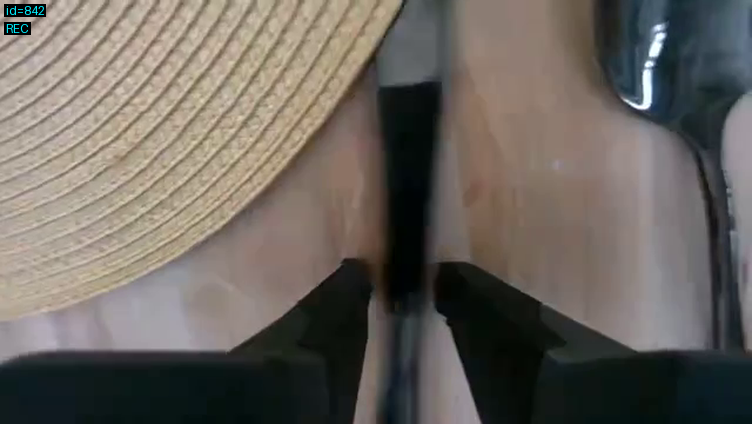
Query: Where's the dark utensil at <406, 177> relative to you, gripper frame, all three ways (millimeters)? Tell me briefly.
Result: Move 3mm to the left, 32mm up and 9mm back.
